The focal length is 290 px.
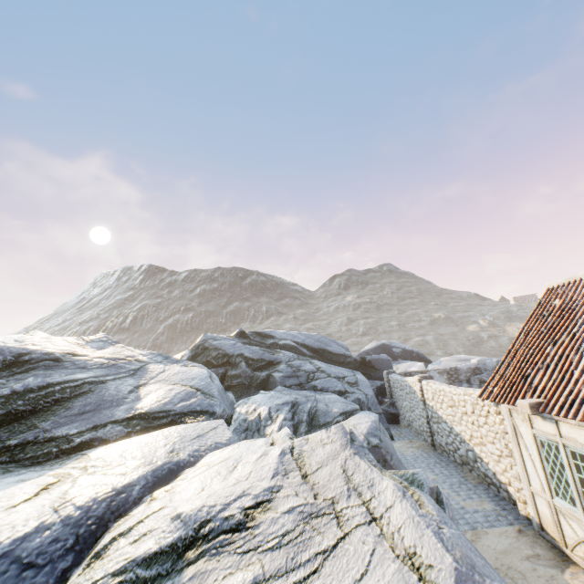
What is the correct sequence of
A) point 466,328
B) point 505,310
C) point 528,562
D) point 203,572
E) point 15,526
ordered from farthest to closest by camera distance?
point 505,310 → point 466,328 → point 528,562 → point 15,526 → point 203,572

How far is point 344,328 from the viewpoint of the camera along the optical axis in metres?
75.3

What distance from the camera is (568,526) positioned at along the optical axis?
599 centimetres

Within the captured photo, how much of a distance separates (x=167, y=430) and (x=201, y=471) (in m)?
2.96

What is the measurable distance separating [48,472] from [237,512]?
4.73 m

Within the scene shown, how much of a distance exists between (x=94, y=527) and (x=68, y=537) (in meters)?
0.28

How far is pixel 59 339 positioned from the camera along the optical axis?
12695 mm

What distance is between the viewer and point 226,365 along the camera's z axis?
1828 centimetres

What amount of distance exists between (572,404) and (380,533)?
5.46 metres

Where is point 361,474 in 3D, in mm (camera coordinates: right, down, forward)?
(871, 2284, 3645)

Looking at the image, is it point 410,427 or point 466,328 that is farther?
point 466,328

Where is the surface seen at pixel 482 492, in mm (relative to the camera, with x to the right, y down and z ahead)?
(5925, 6238, 9094)

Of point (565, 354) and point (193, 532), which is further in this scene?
point (565, 354)

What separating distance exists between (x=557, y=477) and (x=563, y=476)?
0.18 metres

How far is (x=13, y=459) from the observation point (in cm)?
651

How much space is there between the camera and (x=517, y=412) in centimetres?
710

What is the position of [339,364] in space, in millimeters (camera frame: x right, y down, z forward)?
(3512, 5318, 21406)

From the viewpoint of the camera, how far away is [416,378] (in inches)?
558

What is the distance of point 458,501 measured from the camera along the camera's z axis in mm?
8750

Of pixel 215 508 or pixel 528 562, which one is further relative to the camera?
pixel 528 562

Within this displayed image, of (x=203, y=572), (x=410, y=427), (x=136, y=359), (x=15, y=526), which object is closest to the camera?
(x=203, y=572)

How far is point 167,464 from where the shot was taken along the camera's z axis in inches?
213

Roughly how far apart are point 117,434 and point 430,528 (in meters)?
7.81
